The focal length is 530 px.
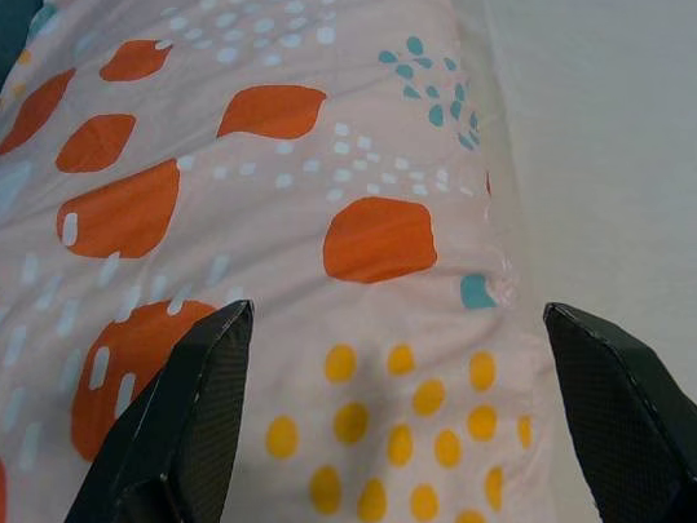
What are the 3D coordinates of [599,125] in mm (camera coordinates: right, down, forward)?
(195, -106, 402)

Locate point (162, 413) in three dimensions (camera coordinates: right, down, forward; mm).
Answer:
(-27, 22, 76)

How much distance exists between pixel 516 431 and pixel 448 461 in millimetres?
35

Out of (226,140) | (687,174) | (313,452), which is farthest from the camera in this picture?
(687,174)

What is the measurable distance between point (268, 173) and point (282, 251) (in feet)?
0.16

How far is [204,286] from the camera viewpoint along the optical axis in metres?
0.23

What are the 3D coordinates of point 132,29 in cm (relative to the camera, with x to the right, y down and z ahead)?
(-14.8, -15.9, 35.7)

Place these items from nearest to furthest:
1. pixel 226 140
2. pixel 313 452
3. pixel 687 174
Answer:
1. pixel 313 452
2. pixel 226 140
3. pixel 687 174

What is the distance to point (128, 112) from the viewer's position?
0.985 feet

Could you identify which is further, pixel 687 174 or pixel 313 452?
pixel 687 174

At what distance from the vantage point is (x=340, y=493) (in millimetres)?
191

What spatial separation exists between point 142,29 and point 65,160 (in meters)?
0.13

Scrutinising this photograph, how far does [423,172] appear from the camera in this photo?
27.5cm

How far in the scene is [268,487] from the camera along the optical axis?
0.19m

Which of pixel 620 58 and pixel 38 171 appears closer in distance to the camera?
pixel 38 171

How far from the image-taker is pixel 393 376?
0.686ft

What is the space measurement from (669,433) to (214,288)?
0.18 m

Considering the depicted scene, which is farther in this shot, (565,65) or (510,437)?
(565,65)

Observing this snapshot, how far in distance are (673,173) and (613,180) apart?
4.2 cm

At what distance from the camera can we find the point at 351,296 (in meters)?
0.22

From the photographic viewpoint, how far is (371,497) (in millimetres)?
193

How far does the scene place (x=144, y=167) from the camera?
0.27 m

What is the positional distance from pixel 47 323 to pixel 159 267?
2.10 inches
